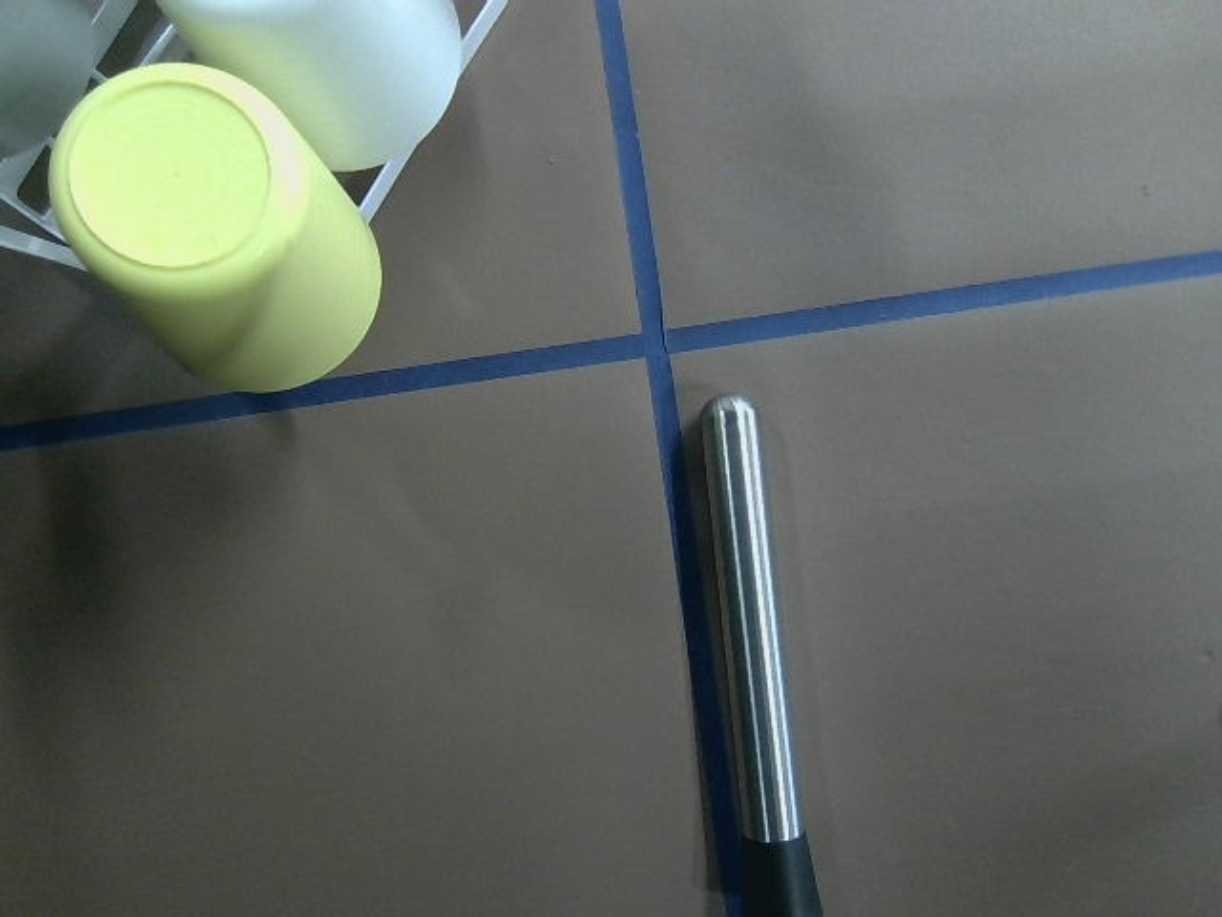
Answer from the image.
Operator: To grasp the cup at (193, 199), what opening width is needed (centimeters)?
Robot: around 5.8 cm
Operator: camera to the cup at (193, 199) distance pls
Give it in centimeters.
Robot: around 20.2 cm
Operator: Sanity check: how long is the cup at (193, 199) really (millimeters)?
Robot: around 95 mm
